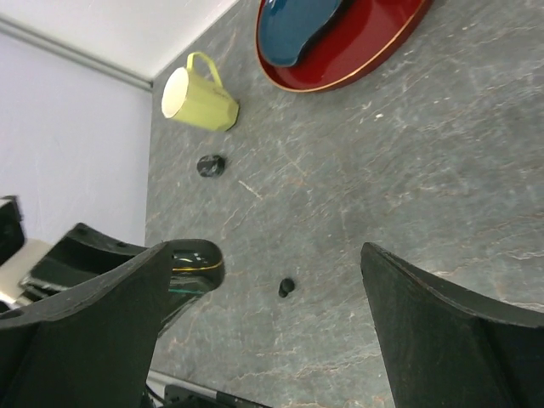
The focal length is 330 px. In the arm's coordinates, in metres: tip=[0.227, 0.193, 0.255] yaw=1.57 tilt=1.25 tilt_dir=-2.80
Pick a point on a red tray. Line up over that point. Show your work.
Red tray: at (375, 27)
Where the gripper would land: (450, 267)
Error right in the picture ≈ -0.045 m
Error up in the picture ≈ 0.294 m
Picture right, in the arm's axes = (cos(yaw), sin(yaw)) = (cos(1.57), sin(1.57)) = (0.001, 1.000)
Picture up, in the arm's axes = (-sin(yaw), cos(yaw)) = (-1.000, 0.001)
Move = error right * picture right + error up * picture up = -0.045 * (0.001, 1.000) + 0.294 * (-1.000, 0.001) = (-0.294, -0.045) m
New position = tip + move = (0.227, 0.193) + (-0.294, -0.045) = (-0.067, 0.148) m
Distance to move = sqrt((-0.294)^2 + (-0.045)^2) = 0.297 m
Lined up already (within 0.02 m)? 0.297 >= 0.02, so no
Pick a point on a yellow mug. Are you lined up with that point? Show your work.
Yellow mug: at (195, 101)
Where the gripper would land: (450, 267)
Error right in the picture ≈ -0.301 m
Error up in the picture ≈ 0.263 m
Picture right, in the arm's axes = (cos(yaw), sin(yaw)) = (cos(1.57), sin(1.57)) = (0.001, 1.000)
Picture up, in the arm's axes = (-sin(yaw), cos(yaw)) = (-1.000, 0.001)
Move = error right * picture right + error up * picture up = -0.301 * (0.001, 1.000) + 0.263 * (-1.000, 0.001) = (-0.263, -0.301) m
New position = tip + move = (0.227, 0.193) + (-0.263, -0.301) = (-0.036, -0.108) m
Distance to move = sqrt((-0.263)^2 + (-0.301)^2) = 0.400 m
Lined up (within 0.02 m)? 0.400 >= 0.02, so no
